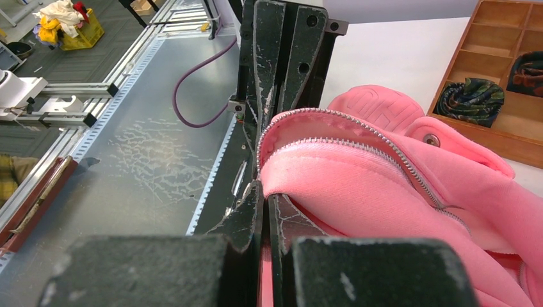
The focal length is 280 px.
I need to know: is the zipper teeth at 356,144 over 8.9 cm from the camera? yes
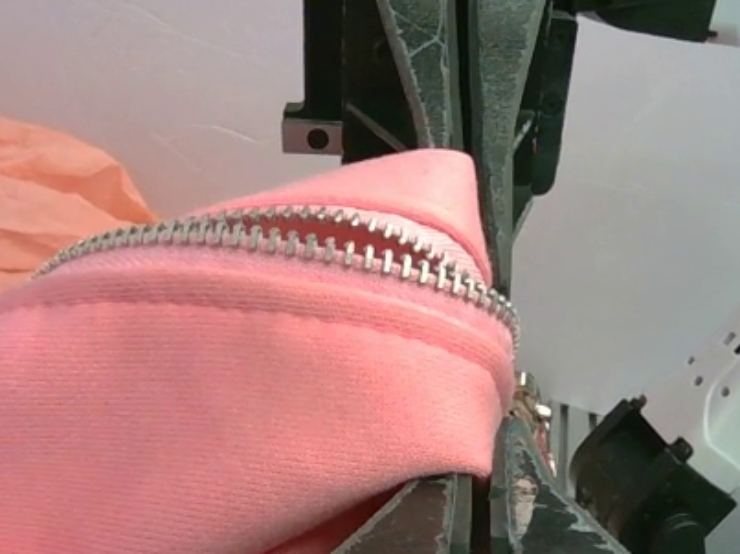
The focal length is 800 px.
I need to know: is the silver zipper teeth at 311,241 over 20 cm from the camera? no
